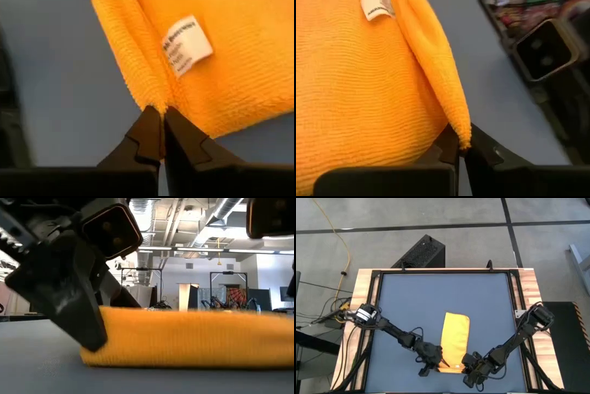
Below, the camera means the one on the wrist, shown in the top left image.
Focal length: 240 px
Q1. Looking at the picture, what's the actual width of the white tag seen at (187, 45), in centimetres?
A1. 2.2 centimetres

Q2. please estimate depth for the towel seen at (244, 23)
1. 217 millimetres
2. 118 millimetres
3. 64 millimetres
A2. 2

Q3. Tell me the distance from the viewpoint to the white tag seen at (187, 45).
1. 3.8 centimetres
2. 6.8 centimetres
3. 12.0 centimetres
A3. 3

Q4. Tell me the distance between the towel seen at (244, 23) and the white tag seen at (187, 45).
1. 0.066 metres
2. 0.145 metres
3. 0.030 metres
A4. 3

